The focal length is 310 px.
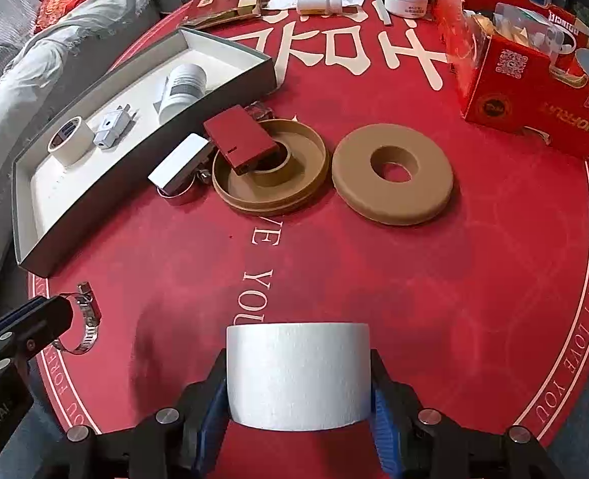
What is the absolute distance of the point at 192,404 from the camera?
0.07 meters

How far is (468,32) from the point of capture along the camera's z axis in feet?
0.63

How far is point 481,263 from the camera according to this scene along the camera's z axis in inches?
6.91

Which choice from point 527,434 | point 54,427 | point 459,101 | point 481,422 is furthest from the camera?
point 459,101

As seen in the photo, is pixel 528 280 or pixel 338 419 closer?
pixel 338 419

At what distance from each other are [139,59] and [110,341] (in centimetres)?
35.0

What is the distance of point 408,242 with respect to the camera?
189mm

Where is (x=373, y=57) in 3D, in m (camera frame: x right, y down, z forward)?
(0.083, -0.199, 0.290)

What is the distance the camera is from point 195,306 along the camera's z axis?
187 mm

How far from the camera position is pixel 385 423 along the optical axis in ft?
0.23

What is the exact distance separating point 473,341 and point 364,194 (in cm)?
11.2

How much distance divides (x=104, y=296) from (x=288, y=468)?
6.85 inches

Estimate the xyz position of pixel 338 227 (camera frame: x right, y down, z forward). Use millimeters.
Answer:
(28, -8, 199)

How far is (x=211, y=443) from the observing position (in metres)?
0.07

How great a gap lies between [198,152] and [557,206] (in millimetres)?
285

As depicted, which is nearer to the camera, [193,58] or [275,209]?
[275,209]

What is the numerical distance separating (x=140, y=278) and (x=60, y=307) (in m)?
0.08

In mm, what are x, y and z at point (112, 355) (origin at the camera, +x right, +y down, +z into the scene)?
(-127, 76, 179)

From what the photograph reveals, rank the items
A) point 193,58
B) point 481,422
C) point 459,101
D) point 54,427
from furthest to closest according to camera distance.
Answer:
point 193,58, point 459,101, point 54,427, point 481,422

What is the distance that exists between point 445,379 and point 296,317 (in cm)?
9.4

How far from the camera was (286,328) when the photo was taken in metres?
0.08

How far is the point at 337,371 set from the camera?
7.6 cm

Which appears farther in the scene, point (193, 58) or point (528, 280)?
point (193, 58)
